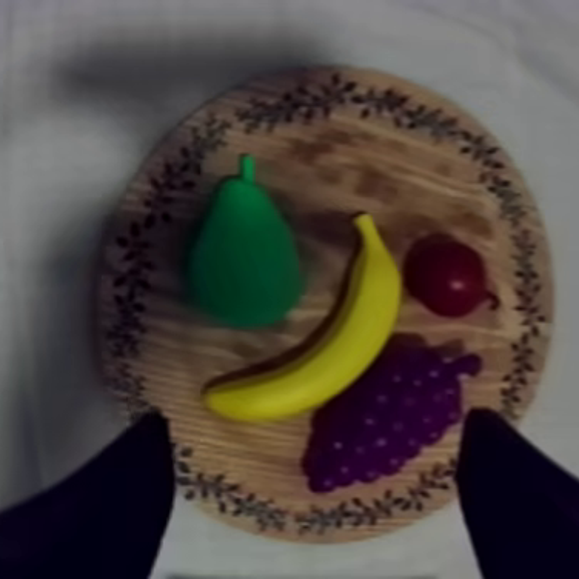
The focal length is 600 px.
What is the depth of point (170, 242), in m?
0.330
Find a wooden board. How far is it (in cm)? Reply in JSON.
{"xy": [137, 293], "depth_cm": 32.6}
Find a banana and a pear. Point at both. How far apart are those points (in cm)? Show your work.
Banana: pixel (322, 347), depth ≈ 34.3 cm
Pear: pixel (244, 262), depth ≈ 30.7 cm
Gap in the image plane ≈ 6.1 cm
Depth gap = 34.3 − 30.7 = 3.6 cm
Straight-line distance = √(gap in the image plane² + depth gap²) = √(6.1² + 3.6²) = 7.1 cm
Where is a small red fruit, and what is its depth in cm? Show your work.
Pixel: (445, 274)
Opposite edges: (409, 292), (482, 263)
Apparent span = √((482 − 409)² + (292 − 263)²) = 79 px
True span ≈ 4.9 cm
Distance = focal length × true span ÷ apparent span = 600 × 4.9 ÷ 79 = 37.2 cm
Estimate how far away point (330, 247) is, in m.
0.367
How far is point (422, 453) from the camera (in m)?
0.395
